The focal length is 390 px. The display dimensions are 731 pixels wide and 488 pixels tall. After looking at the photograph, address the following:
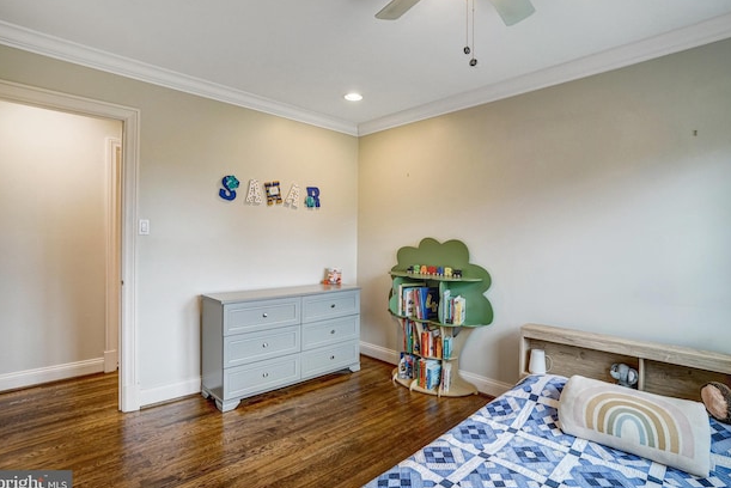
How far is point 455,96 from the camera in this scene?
3.30 meters

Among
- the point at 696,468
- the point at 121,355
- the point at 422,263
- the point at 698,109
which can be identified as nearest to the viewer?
the point at 696,468

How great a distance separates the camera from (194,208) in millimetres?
3097

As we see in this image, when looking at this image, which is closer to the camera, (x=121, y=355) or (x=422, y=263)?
(x=121, y=355)

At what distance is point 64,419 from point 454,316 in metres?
2.86

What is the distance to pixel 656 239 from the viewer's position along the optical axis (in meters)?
2.34

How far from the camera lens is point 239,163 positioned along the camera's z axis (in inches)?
132

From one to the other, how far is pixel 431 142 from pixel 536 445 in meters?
2.63

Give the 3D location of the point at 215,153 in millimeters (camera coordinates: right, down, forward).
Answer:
(-1231, -746, 3202)

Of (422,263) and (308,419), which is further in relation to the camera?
(422,263)

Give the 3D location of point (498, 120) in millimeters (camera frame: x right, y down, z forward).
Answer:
(1074, -1000, 3092)

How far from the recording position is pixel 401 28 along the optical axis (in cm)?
222

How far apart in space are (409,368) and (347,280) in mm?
1234

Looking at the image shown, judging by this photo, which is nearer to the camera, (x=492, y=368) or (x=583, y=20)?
(x=583, y=20)

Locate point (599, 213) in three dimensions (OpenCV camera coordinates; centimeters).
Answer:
(157, -20, 255)

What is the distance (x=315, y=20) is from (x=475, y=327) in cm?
247

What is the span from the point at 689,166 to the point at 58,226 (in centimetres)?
473

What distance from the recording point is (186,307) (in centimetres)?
308

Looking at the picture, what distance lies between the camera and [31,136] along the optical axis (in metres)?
3.25

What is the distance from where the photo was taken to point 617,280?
2.49 m

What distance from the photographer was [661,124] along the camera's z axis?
2.32 meters

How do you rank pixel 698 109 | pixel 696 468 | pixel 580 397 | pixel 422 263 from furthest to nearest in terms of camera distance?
pixel 422 263 > pixel 698 109 > pixel 580 397 > pixel 696 468

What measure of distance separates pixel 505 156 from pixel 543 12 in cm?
114
